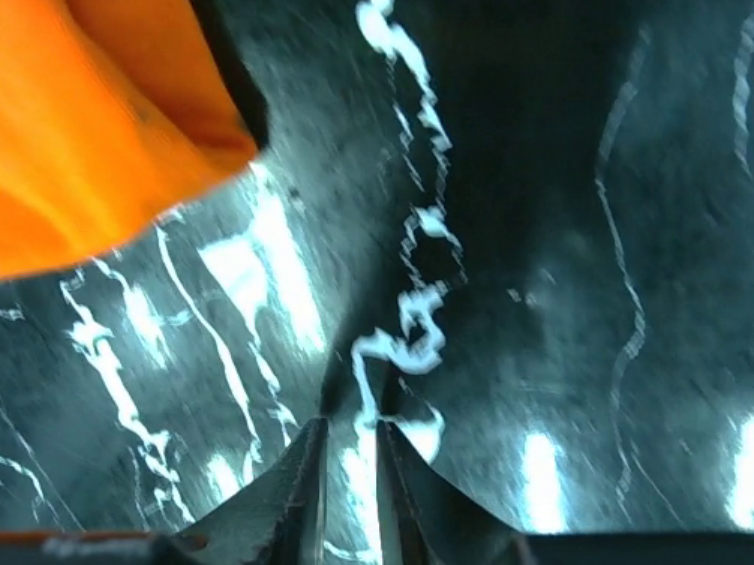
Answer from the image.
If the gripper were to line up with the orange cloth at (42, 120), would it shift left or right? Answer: Left.
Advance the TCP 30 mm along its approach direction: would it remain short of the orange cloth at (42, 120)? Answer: No.
